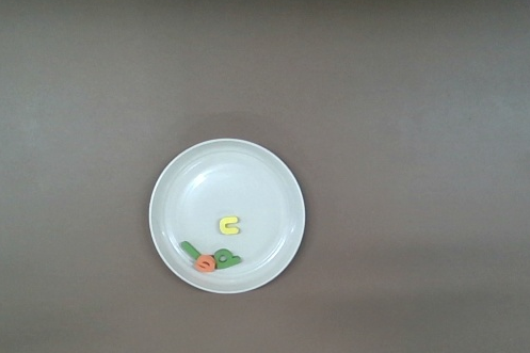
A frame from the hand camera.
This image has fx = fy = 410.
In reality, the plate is 7.8 inches wide.
